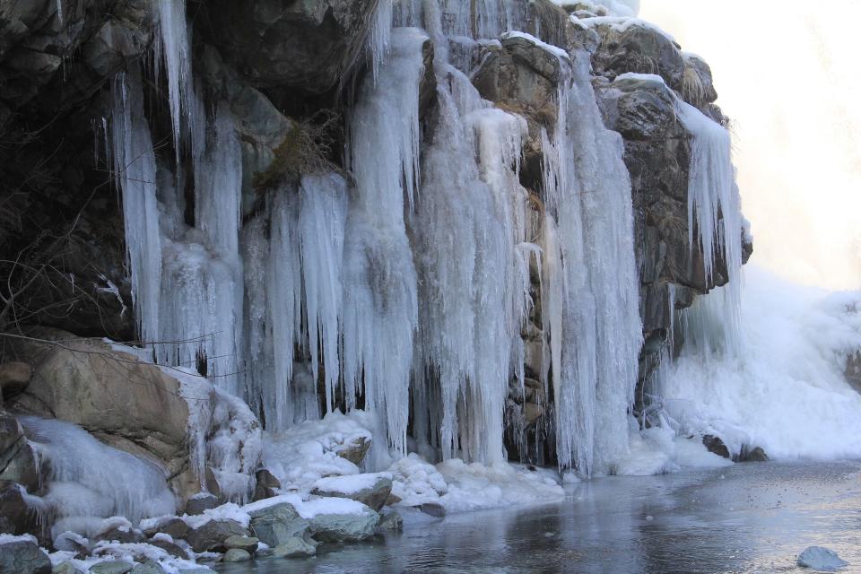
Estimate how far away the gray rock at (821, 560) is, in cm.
678.9
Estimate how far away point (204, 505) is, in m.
8.789
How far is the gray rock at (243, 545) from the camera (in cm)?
828.9
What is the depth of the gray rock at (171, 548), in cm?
775.4
